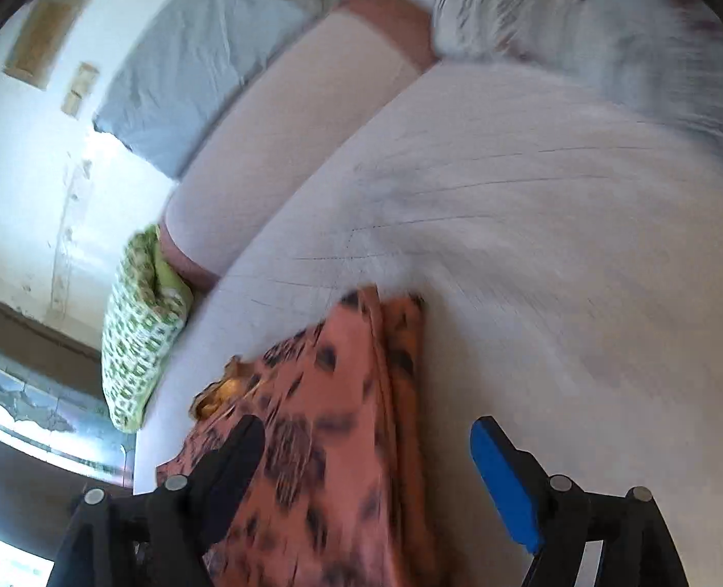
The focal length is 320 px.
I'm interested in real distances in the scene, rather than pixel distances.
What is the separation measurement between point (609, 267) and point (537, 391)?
8.2 cm

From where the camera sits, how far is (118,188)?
0.720m

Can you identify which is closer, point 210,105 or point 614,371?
point 614,371

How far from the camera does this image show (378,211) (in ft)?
1.032

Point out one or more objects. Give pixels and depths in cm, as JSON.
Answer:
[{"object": "pale bed cover", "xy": [537, 256], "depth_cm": 17.2}]

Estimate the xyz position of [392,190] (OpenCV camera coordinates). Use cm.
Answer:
(3.2, -10.8, 31.9)

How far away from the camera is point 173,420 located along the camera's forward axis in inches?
19.26

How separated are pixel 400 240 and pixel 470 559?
239 millimetres

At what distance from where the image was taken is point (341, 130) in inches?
19.43

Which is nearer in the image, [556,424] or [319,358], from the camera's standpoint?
[556,424]

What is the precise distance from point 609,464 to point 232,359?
395 millimetres

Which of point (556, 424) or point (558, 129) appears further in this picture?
point (558, 129)

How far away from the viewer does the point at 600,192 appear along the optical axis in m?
0.156

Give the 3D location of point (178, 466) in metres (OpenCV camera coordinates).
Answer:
(-0.274, 0.246, 0.356)

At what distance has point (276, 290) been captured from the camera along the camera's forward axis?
396mm

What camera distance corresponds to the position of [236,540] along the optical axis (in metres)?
0.192

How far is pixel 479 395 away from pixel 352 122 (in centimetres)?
48.7

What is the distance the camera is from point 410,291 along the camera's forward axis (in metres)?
0.231
